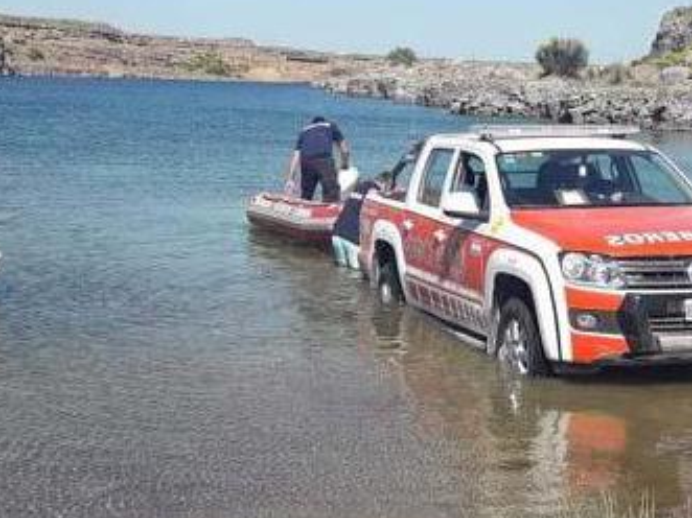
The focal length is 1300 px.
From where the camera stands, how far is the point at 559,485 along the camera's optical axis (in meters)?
7.75

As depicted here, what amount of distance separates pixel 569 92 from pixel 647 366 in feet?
177

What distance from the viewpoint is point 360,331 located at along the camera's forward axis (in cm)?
1259

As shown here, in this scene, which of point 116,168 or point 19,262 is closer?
point 19,262

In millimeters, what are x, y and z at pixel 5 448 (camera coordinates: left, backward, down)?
(2209, -8707, 1234)

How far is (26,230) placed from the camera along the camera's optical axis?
20290 millimetres

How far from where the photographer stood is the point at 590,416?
30.1ft

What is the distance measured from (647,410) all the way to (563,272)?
46.5 inches

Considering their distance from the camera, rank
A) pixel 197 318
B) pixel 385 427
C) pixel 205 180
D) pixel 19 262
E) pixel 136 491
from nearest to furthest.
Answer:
pixel 136 491
pixel 385 427
pixel 197 318
pixel 19 262
pixel 205 180

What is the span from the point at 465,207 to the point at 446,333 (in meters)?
1.84

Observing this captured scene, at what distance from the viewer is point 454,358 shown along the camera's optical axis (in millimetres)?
11241

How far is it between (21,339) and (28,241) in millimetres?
7152

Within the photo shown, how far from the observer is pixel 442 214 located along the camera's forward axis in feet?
38.0

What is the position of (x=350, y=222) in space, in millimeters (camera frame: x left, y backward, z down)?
(-62, -16321, -457)

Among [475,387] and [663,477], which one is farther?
[475,387]

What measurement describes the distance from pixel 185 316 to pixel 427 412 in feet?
14.5

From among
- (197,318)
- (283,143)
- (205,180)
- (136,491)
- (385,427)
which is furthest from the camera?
(283,143)

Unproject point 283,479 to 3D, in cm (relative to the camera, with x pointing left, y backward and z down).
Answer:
(37, -797, 134)

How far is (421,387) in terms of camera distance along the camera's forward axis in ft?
33.7

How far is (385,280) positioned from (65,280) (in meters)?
4.15

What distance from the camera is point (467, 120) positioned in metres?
62.3

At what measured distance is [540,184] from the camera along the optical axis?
11.1 m

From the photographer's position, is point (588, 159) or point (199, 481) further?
point (588, 159)
